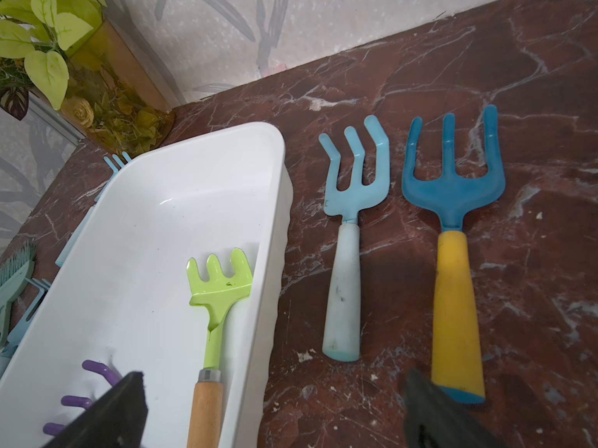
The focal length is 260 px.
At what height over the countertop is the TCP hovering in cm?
~11.8 centimetres

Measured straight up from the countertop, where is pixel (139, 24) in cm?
~12.6 centimetres

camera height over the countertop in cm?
~21.6 centimetres

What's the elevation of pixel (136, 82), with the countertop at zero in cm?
~8.2 centimetres

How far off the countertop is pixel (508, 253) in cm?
~0.0 centimetres

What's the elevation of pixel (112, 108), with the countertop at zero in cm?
~8.1 centimetres

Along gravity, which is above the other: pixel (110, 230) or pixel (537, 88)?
Pixel (110, 230)

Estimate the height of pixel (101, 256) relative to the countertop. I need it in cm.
~4.5 centimetres

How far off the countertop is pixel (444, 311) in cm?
~1.8 centimetres

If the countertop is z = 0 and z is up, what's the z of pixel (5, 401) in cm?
~6.4 centimetres

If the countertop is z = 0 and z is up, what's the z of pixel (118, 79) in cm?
~10.3 centimetres

